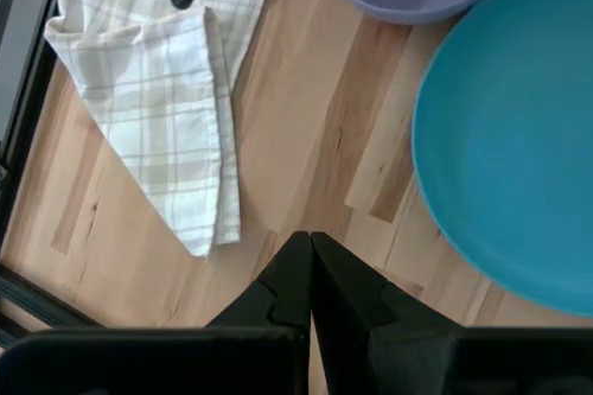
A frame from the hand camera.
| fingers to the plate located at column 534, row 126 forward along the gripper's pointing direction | 0.201 meters. |
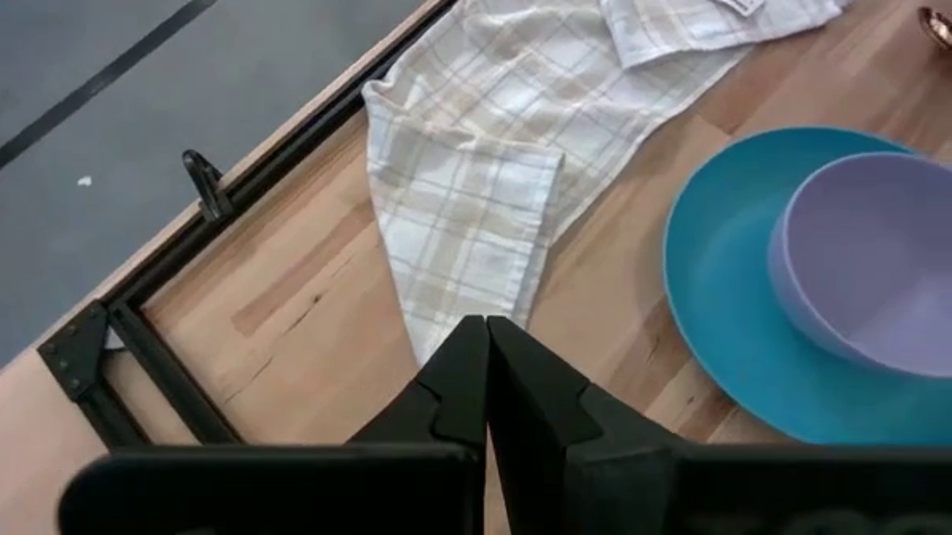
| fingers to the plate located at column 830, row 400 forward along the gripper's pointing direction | 0.216 meters. |
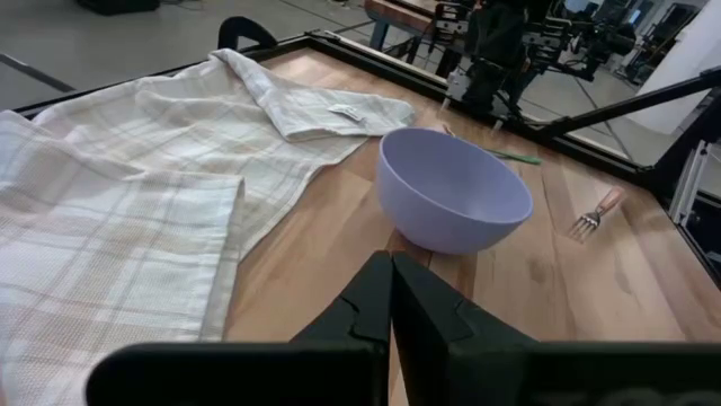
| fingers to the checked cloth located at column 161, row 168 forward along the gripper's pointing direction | 0.220 meters. |
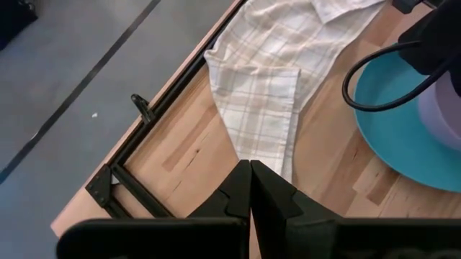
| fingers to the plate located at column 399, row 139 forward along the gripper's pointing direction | 0.244 meters. |
